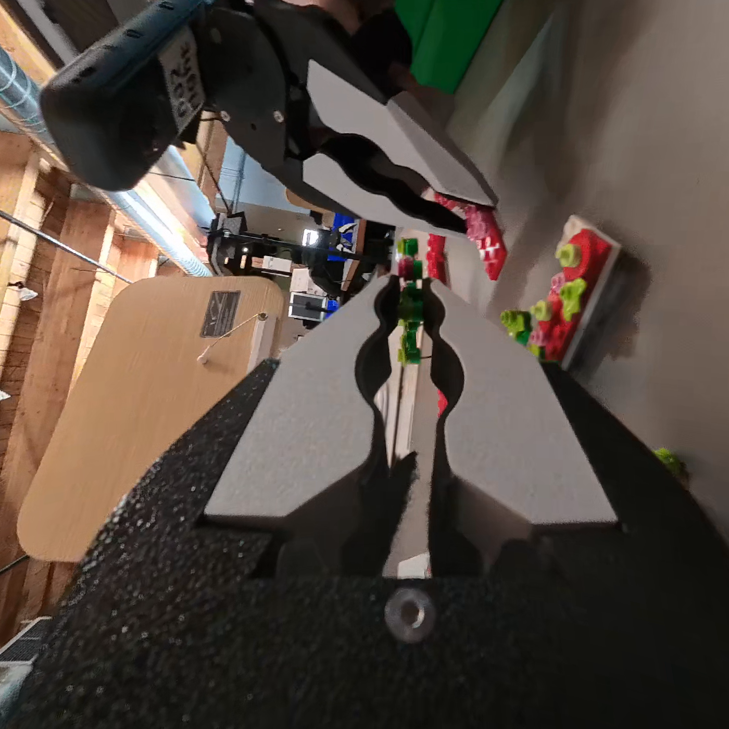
Hey, which is nearer the camera, the point at column 523, row 62 or the point at column 82, row 286? Tell me briefly. -> The point at column 523, row 62, it seems.
Assess if the point at column 88, row 419 is at a larger distance from the camera than the point at column 298, row 376. -> yes
Find the depth of the point at column 258, row 328. Round it. Answer in a sentence. -> That's 52 centimeters.
What distance separates the point at column 713, row 412 from the camera? Round it. Tell me briefly. -> Maybe 10 centimeters.
Determine whether the point at column 202, row 529 is positioned at a distance of less than 10 centimeters from the camera. -> yes
